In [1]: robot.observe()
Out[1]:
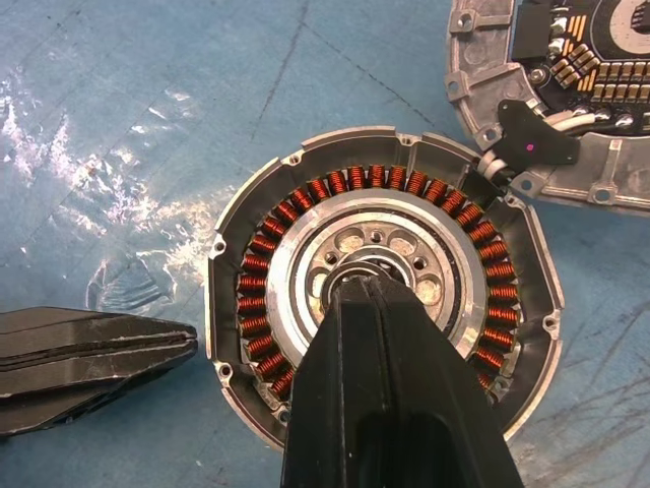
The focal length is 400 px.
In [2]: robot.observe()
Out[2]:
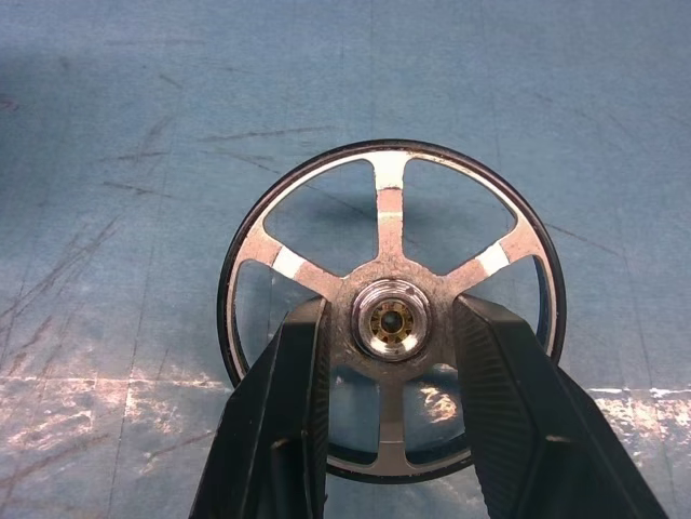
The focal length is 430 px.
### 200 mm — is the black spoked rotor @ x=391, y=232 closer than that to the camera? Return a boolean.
True

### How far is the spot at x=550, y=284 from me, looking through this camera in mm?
Around 100 mm.

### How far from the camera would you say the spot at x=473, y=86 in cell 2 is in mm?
Around 166 mm.

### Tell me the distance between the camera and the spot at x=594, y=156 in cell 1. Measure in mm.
Around 102 mm.

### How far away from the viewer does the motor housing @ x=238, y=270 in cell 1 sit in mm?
Around 122 mm.

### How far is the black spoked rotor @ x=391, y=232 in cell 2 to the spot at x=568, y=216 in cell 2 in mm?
Around 85 mm.

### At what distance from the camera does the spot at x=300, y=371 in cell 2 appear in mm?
Around 70 mm.

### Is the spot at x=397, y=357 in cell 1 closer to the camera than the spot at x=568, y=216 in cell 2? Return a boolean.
True

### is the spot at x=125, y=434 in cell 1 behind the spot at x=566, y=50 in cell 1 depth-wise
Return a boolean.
True

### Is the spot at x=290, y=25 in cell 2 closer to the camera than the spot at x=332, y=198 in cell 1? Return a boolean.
False

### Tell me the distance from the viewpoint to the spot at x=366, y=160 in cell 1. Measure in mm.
Around 129 mm.

